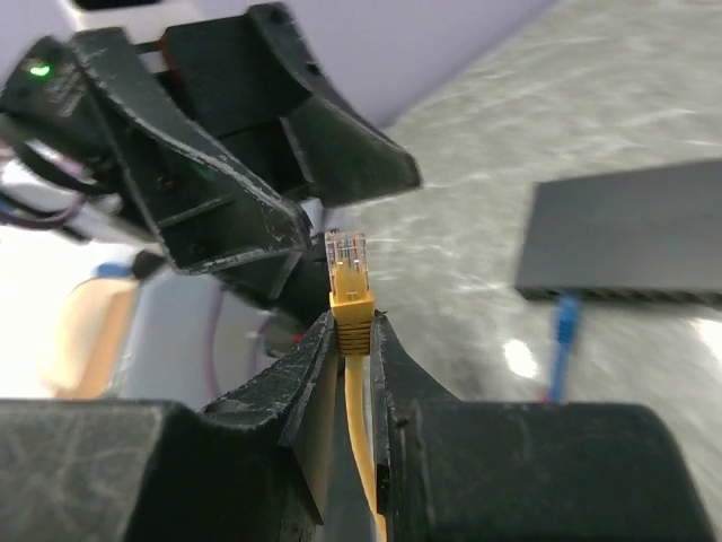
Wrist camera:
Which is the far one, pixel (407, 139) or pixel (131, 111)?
pixel (407, 139)
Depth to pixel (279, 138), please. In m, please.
0.222 m
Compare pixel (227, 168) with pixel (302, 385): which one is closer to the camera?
pixel (302, 385)
